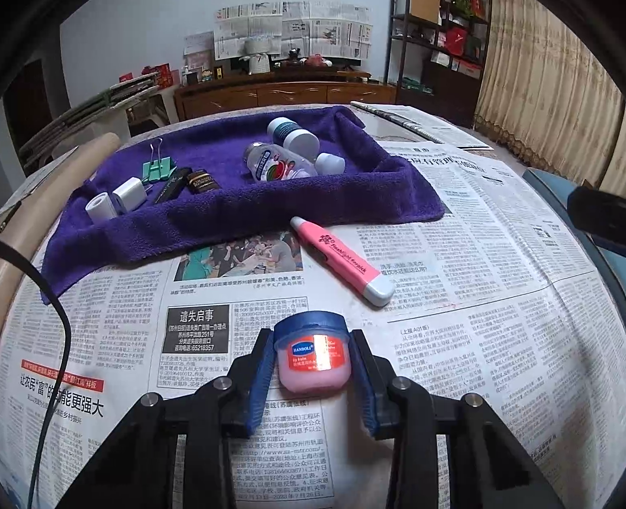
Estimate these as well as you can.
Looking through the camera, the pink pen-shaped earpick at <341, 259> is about 149 millimeters away.
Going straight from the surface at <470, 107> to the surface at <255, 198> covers 2917 millimeters.
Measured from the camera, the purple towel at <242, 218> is 166 millimeters away.
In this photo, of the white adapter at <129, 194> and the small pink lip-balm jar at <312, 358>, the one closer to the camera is the small pink lip-balm jar.
